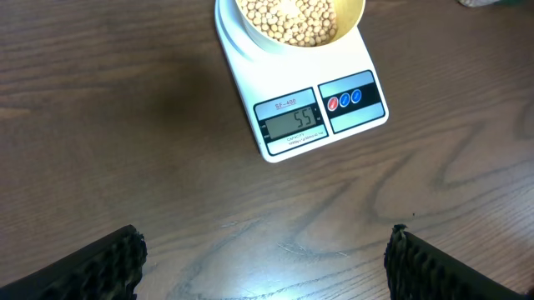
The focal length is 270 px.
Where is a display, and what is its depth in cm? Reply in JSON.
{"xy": [297, 120], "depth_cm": 27.9}
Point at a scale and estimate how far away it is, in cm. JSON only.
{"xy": [314, 101], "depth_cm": 28.4}
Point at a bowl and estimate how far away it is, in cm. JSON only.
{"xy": [347, 25], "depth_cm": 24.5}
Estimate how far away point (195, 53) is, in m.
0.29
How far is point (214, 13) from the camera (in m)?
0.30
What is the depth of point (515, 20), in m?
0.37
